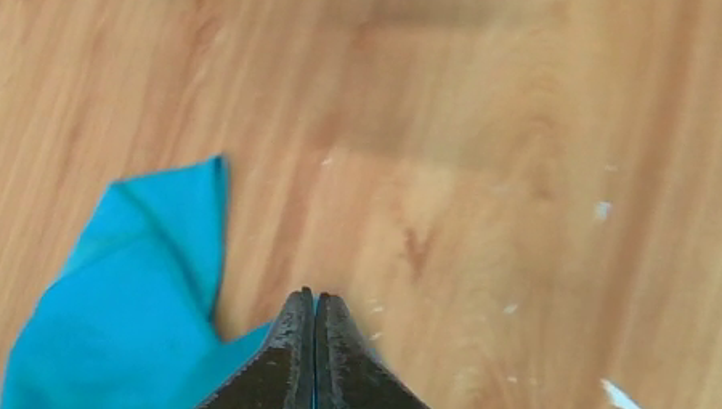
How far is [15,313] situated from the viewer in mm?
383

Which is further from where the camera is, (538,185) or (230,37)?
(230,37)

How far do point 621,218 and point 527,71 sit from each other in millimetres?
71

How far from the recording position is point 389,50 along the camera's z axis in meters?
0.311

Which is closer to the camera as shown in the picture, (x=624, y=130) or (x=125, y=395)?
(x=624, y=130)

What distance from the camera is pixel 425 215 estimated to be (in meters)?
0.278

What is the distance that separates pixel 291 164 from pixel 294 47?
62mm

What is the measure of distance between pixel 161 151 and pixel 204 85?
4.2 centimetres

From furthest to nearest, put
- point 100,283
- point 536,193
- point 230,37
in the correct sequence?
1. point 230,37
2. point 100,283
3. point 536,193

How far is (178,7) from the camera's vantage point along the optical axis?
39.4 centimetres

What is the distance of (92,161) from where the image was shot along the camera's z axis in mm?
390

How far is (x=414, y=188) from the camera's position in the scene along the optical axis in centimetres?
28.4

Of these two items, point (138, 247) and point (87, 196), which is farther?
point (87, 196)

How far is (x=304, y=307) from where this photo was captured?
13.4 cm

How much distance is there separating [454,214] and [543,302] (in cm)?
4.9

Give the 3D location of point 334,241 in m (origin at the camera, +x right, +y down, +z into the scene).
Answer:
(-0.012, 0.016, 0.295)

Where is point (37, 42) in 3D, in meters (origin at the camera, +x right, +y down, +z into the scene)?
(-0.217, -0.109, 0.456)

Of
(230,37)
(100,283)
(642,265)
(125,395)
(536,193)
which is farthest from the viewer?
(230,37)

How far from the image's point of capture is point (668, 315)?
0.739 ft

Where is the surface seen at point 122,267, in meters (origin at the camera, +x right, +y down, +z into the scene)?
(-0.112, 0.029, 0.320)

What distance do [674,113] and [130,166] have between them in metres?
0.267

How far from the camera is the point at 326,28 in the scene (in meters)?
0.334

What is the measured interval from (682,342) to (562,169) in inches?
2.84
